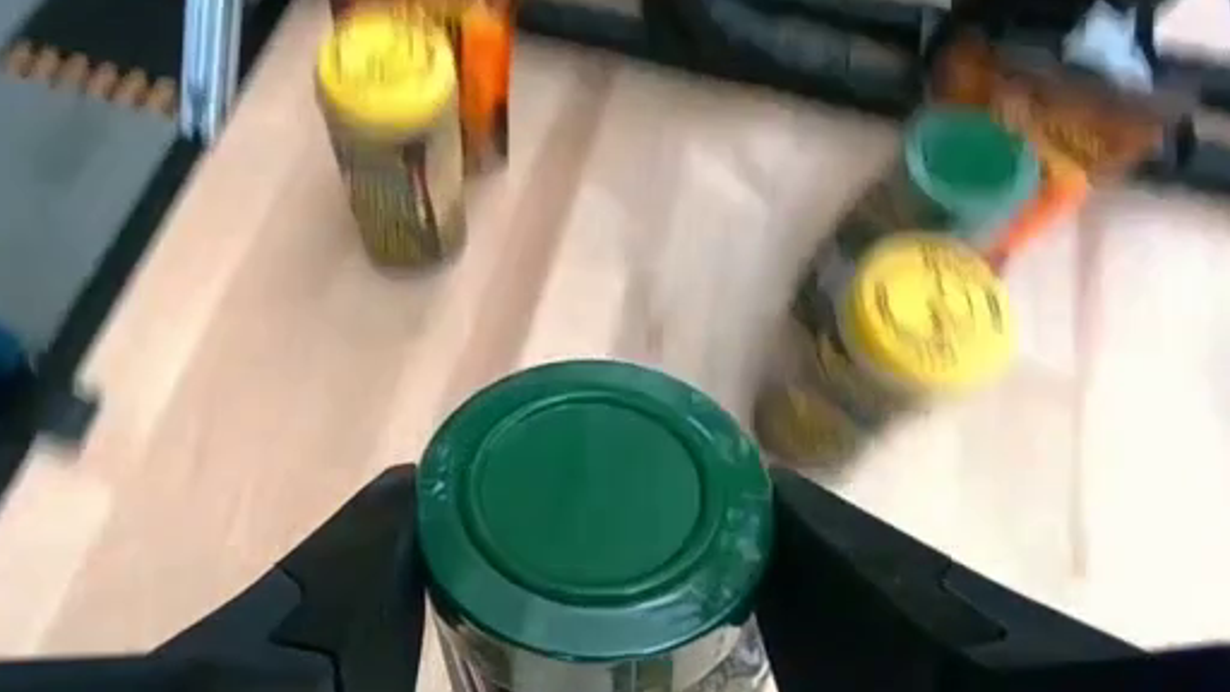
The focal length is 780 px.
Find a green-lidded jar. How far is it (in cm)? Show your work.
Location: (592, 474)
Edges: (431, 576), (762, 576)
Apparent size = 762 − 431 = 331 px
Physical size ≈ 3.7 cm
Distance from the camera = focal length × physical size ÷ apparent size = 780 × 3.7 ÷ 331 = 8.7 cm
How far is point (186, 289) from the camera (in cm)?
35.5
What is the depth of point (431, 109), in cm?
26.7
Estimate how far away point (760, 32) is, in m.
0.38
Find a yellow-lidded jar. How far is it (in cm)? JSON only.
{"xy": [390, 61], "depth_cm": 26.8}
